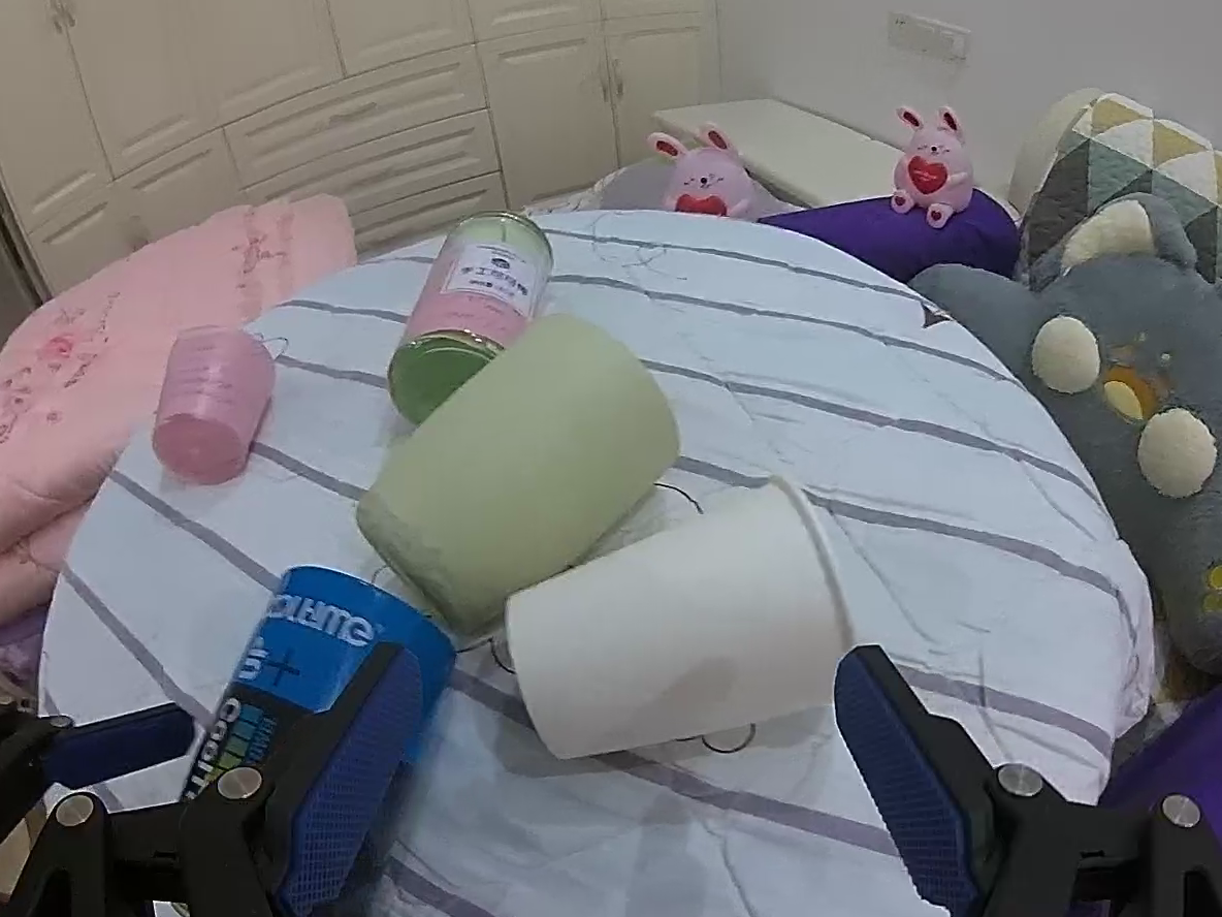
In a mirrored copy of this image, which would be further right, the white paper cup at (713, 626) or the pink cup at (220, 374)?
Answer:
the pink cup
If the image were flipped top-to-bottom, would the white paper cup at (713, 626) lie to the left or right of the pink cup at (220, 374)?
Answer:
right
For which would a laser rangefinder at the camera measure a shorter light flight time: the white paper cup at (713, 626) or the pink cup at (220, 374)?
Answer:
the white paper cup
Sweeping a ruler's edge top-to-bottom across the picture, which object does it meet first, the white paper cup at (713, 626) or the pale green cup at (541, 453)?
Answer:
the pale green cup
